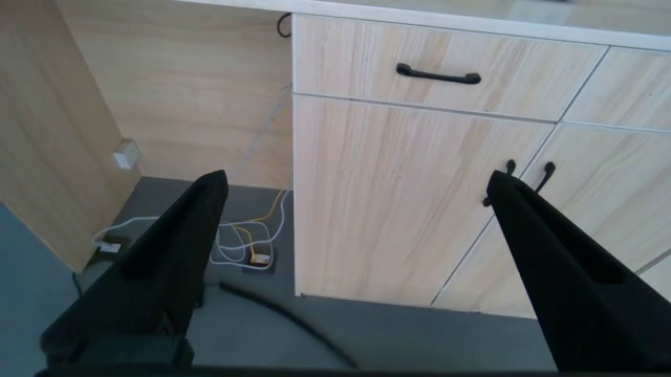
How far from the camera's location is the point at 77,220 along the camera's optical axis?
45.90 inches

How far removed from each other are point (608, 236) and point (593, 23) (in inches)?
22.05

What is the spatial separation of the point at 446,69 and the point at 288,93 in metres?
0.698

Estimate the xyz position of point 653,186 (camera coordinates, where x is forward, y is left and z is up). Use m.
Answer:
(0.710, -0.631, 0.020)

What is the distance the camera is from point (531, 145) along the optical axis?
0.635 m

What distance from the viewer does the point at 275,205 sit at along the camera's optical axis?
143.2 cm

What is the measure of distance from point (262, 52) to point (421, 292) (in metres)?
0.876

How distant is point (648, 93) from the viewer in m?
0.551

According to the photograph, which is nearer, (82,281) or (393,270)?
(393,270)

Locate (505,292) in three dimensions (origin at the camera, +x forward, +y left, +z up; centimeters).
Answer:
(107.8, -51.3, -29.3)

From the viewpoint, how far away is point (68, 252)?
3.795ft

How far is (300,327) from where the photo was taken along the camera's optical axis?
1162 mm

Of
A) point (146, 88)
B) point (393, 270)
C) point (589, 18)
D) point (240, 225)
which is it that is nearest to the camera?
point (589, 18)

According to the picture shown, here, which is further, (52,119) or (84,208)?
(84,208)

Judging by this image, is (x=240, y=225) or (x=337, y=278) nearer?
(x=337, y=278)

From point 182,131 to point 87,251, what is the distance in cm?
53.4

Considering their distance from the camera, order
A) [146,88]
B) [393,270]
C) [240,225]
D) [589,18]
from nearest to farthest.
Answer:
[589,18] → [393,270] → [146,88] → [240,225]

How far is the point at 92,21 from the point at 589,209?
137.3cm

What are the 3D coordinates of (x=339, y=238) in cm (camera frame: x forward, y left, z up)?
(90.4, -0.6, -10.7)

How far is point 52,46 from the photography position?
990 millimetres

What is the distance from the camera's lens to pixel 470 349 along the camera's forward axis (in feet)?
3.764

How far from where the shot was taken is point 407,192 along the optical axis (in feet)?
2.467

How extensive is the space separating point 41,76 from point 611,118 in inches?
52.64
